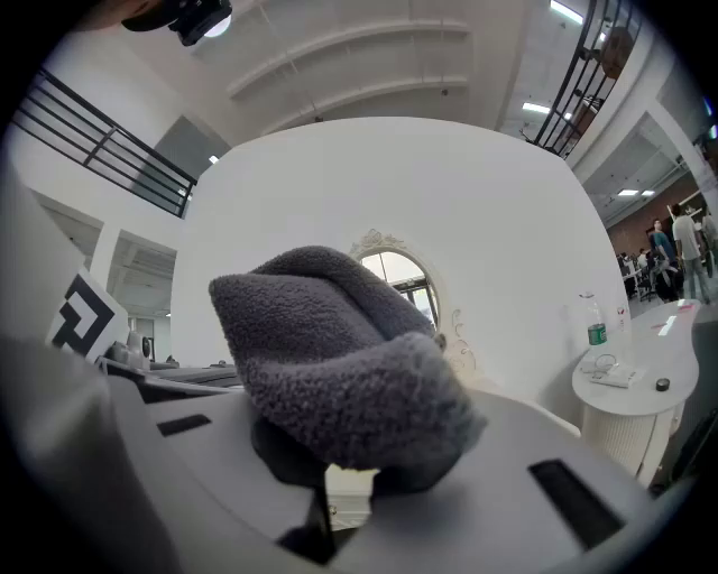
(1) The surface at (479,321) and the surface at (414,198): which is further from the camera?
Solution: surface at (414,198)
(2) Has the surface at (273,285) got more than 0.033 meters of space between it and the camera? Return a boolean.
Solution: True
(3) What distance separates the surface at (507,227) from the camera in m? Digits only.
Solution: 0.664
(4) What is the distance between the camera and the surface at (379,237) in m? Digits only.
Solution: 0.769
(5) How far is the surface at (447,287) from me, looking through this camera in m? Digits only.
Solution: 0.671
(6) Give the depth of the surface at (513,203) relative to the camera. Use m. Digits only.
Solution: 0.681
